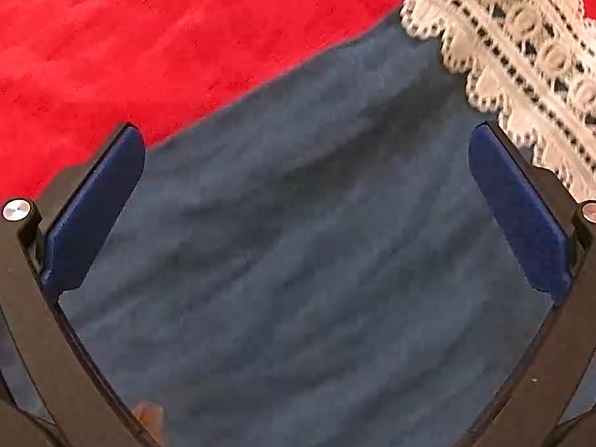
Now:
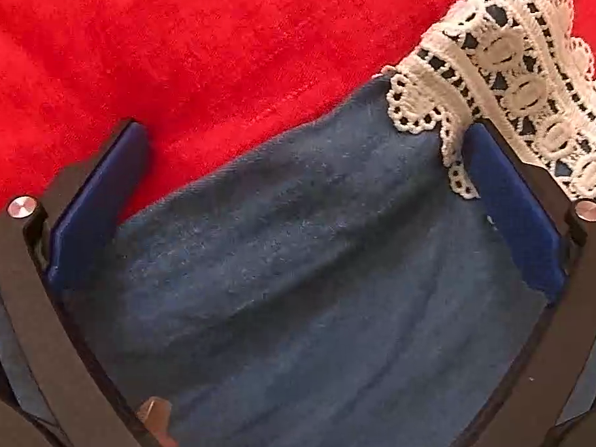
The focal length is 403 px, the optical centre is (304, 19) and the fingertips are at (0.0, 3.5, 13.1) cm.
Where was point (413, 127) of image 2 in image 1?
[422, 34]
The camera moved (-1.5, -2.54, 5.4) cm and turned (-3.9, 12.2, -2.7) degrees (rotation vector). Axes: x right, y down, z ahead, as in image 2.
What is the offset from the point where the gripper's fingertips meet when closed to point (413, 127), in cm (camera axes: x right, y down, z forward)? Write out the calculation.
Same point in image 1: (422, 34)
Lens distortion: small
With the camera's turn undone = (422, 34) rotated by (3.9, -12.2, 2.7) degrees = (333, 10)
Disparity in y = 10 - 127 = -117 px
Pixels from centre = 10 - 19 = -9 px
Depth = (focal length * move down - pixels from centre * move ahead) / disparity = (403 * (-2.54) - (-9) * 5.4) / (-117) = (-1023.62 - (-48.6)) / (-117) = -975.02 / (-117) = 8.3 cm
Right of the camera ≈ 2.4 cm
Down from the camera ≈ 2.3 cm
Offset = (right, down, depth) - fingertips = (2.4, 2.3, 8.3) - (0.0, 3.5, 13.1) = (2.4, -1.2, -4.8) cm
If I closed now, would that point be between the fingertips? no
